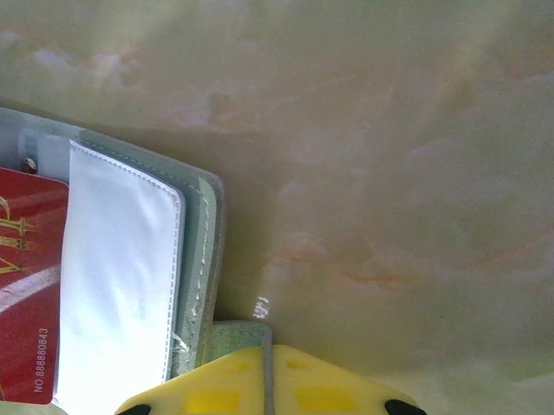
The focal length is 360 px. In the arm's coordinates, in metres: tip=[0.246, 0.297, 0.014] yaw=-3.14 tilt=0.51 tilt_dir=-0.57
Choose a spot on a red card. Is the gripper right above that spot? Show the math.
Red card: pixel (4, 276)
Going straight down, the gripper lands at: (271, 358)
Offset right in the picture ~ -0.087 m
Offset up in the picture ~ 0.017 m
Picture right, in the arm's axes = (cos(yaw), sin(yaw)) = (cos(-3.14), sin(-3.14)) = (-1.000, -0.002)
Picture up, in the arm's axes = (-sin(yaw), cos(yaw)) = (0.002, -1.000)
Move = offset right * picture right + offset up * picture up = -0.087 * (-1.000, -0.002) + 0.017 * (0.002, -1.000) = (0.087, -0.017) m
New position = tip + move = (0.246, 0.297) + (0.087, -0.017) = (0.333, 0.280) m
Distance to move = sqrt(0.087**2 + (-0.017)**2) = 0.089 m
Lined up (within 0.02 m)? 0.089 >= 0.02, so no
